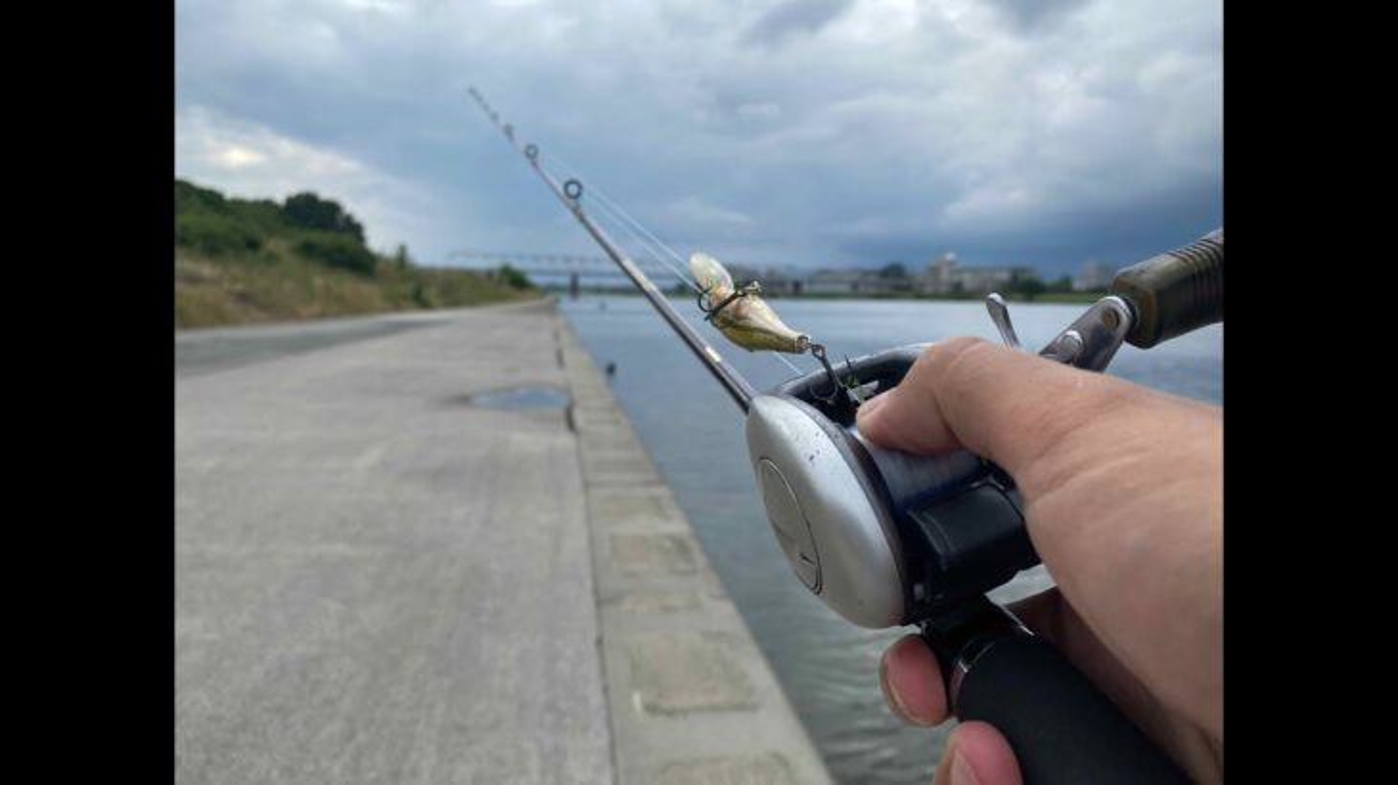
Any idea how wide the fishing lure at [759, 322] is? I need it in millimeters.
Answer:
I'd put it at 12 mm.
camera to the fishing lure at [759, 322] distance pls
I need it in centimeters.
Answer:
Its depth is about 26 cm.
